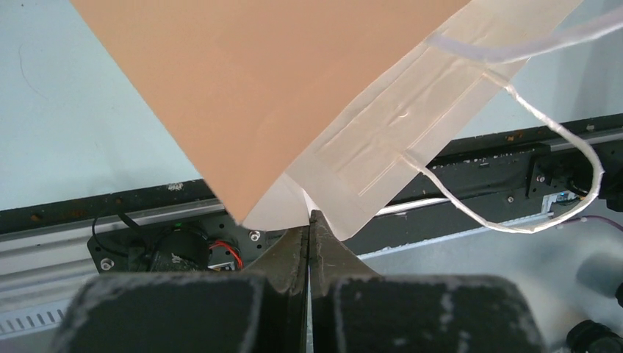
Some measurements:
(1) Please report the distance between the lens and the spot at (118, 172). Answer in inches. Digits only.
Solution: 13.6
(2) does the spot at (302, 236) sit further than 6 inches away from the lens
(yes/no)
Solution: no
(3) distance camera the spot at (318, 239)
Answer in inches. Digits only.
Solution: 4.0
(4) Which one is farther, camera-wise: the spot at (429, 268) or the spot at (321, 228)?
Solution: spot at (429, 268)
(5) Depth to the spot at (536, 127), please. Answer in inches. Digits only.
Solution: 18.3
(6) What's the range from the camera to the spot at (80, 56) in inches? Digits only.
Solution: 11.8
